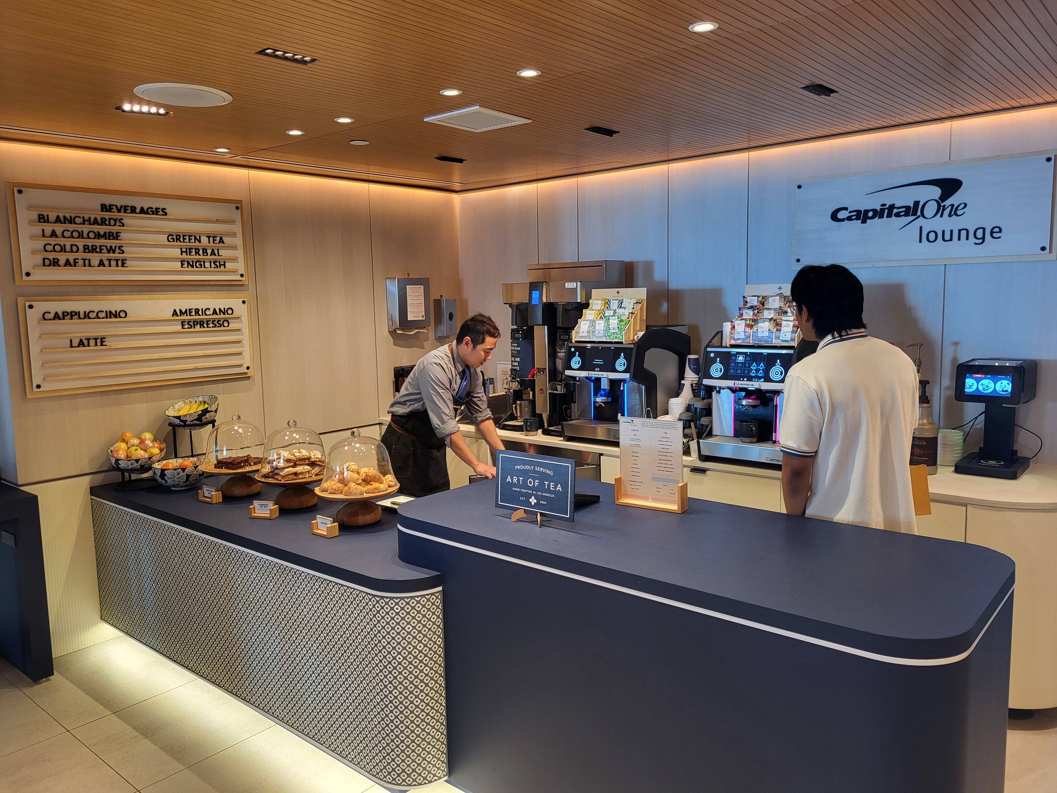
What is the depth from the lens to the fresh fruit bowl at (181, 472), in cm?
359.7
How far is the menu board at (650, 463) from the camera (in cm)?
251.3
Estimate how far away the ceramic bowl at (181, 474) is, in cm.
359.7
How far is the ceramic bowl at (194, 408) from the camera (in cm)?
368.0
